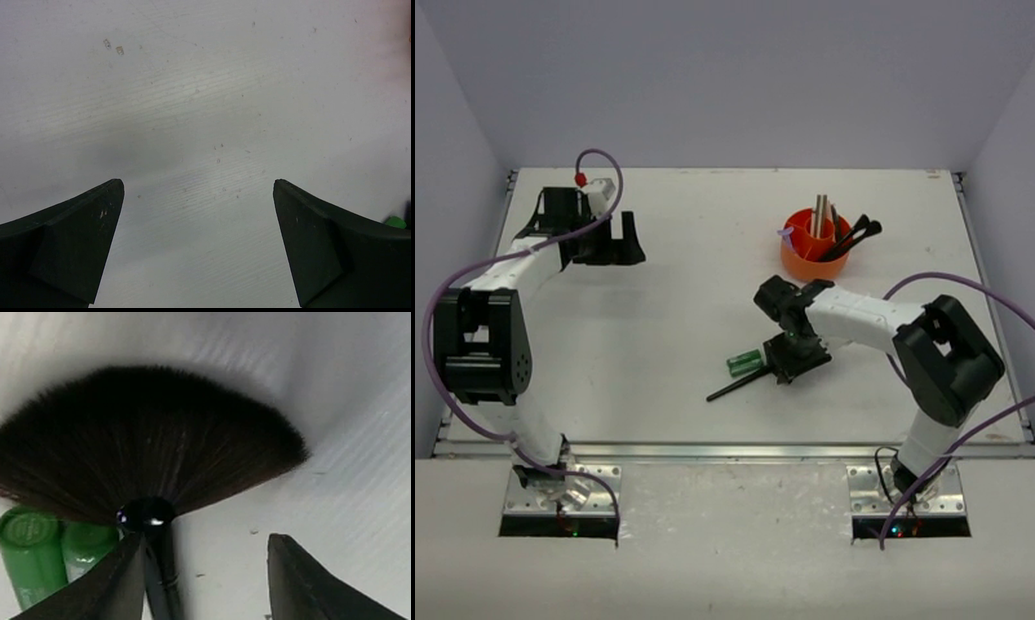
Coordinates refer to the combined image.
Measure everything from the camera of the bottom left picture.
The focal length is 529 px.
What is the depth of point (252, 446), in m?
0.136
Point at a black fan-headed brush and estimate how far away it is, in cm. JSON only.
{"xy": [136, 457], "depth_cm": 13.4}
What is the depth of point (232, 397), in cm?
13.3
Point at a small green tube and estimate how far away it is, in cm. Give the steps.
Location: (31, 552)
Edges: (4, 564), (59, 545)
Size in the image = √((59 − 4)² + (564 − 545)²) = 58 px
Physical size ≈ 1.8 cm
Depth = focal length × physical size ÷ size in the image = 529 × 1.8 ÷ 58 = 16.4 cm
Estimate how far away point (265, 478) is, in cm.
14.6
